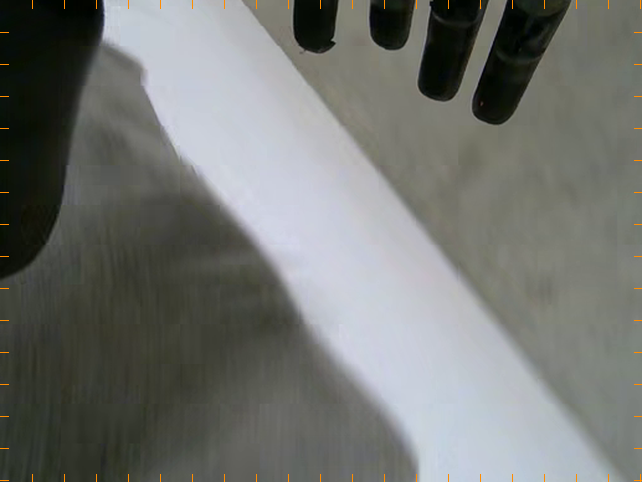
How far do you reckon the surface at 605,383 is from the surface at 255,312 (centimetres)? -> ~46.2 centimeters.
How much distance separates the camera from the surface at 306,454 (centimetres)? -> ~28.3 centimeters.
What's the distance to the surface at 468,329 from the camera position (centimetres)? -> ~55.3 centimeters.
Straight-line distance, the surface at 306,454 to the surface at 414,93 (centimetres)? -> ~52.0 centimeters.
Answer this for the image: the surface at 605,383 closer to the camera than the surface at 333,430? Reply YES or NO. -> NO.
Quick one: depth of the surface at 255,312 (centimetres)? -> ~32.2 centimeters.
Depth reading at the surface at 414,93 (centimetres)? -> ~66.8 centimeters.
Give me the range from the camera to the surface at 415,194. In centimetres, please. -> ~67.5 centimeters.
